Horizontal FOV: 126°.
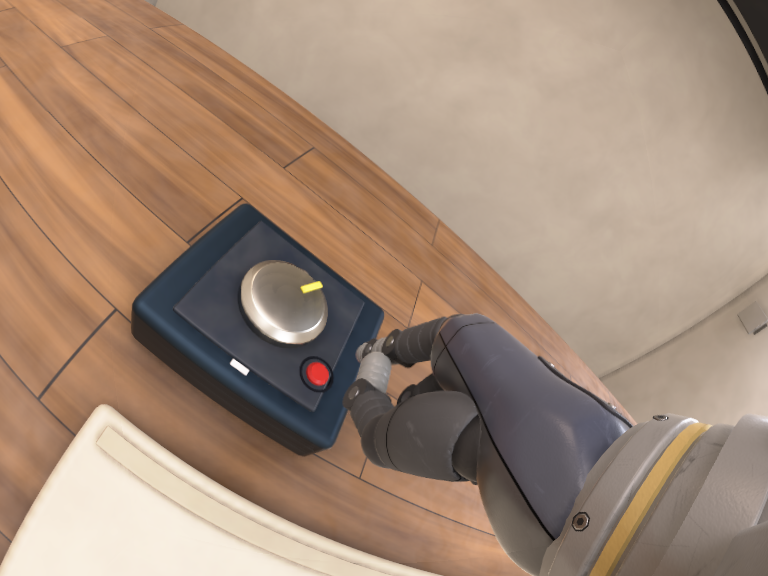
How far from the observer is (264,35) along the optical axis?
1.41 m

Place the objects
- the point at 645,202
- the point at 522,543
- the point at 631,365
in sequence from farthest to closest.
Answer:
the point at 631,365 > the point at 645,202 > the point at 522,543

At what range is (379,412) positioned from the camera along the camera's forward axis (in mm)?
134

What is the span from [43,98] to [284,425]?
43.2cm

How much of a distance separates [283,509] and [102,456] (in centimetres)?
12.8

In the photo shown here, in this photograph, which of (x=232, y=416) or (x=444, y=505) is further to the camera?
(x=444, y=505)

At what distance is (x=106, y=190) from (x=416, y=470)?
32.6 centimetres

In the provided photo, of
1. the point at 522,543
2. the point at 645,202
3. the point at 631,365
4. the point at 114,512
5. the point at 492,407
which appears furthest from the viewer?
the point at 631,365

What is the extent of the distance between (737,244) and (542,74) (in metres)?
1.57

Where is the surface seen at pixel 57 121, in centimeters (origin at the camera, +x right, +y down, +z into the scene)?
(-33.8, -17.2, 22.0)

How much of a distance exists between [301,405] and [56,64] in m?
0.51

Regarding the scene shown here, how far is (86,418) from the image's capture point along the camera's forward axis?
15.4 centimetres

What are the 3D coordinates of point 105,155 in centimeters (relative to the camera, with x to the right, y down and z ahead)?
(-27.1, -12.9, 24.8)

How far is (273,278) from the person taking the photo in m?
0.23

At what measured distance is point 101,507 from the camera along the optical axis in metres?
0.12

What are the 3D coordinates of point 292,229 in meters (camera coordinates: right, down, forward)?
(-0.097, -0.062, 0.360)

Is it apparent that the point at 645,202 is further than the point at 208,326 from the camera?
Yes

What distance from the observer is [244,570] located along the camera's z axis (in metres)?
0.15

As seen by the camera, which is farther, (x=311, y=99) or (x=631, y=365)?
(x=631, y=365)

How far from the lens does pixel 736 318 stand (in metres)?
1.43

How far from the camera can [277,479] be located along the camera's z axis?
21.6 cm

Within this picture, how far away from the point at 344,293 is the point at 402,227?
0.803 feet

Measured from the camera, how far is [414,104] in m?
1.50
